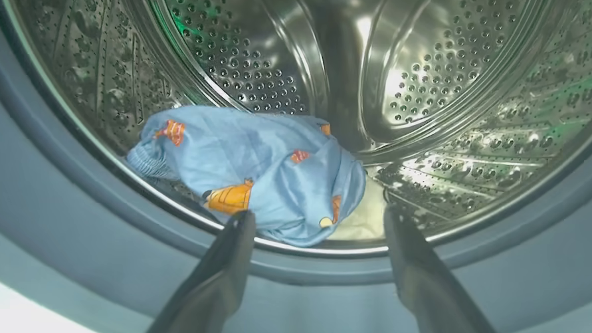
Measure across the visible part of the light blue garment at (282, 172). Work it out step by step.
True size ≈ 14.8 cm
Endpoints: (149, 119), (357, 203)
Size in pixels = √((357 − 149)² + (203 − 119)²) = 224 px
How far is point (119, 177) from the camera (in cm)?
17.6
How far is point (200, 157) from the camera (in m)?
0.186
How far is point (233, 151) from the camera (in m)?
0.197
